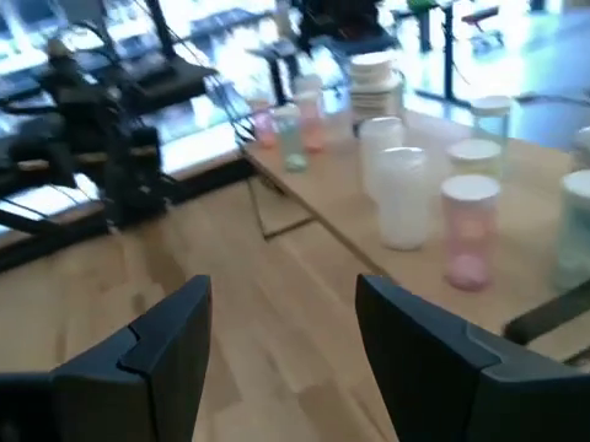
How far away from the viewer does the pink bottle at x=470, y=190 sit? 8 inches.
